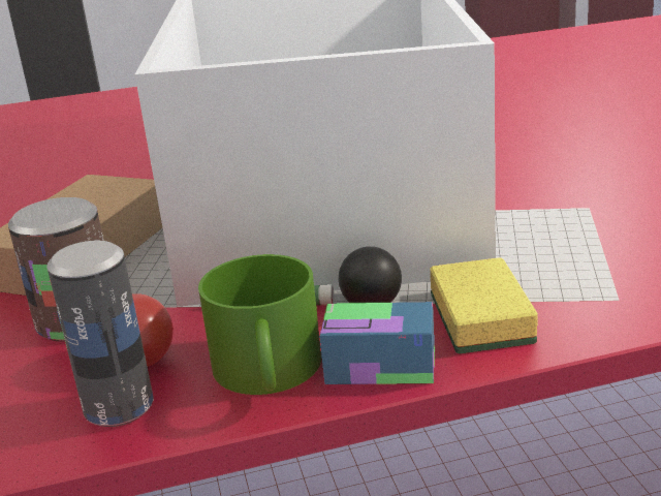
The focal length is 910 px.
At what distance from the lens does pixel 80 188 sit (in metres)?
1.006

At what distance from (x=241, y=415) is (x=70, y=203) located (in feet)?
0.854

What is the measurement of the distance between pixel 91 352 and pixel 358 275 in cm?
23.7

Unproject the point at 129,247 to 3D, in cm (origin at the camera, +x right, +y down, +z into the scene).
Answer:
(-21.0, -0.1, 96.4)

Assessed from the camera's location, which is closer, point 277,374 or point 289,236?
point 277,374

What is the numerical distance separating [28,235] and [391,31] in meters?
0.563

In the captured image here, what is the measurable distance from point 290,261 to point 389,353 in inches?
4.62

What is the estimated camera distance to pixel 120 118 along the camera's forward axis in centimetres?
141.3

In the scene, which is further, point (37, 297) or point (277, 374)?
point (37, 297)

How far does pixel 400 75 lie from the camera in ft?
2.519

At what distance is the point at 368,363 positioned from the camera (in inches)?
27.67

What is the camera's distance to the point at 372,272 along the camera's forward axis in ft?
2.565

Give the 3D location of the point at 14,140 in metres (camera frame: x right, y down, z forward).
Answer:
(-0.461, -0.158, 1.355)

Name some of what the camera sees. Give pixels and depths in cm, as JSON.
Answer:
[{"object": "box", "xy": [378, 343], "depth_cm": 69.4}, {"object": "sponge", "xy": [482, 306], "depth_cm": 74.6}, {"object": "mug", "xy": [261, 323], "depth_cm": 67.4}, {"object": "can", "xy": [101, 332], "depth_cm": 65.3}]

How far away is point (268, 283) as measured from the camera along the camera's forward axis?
0.768m

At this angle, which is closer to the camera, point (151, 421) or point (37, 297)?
point (151, 421)

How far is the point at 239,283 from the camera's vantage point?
76.3 centimetres

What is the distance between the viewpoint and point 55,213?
0.791 metres
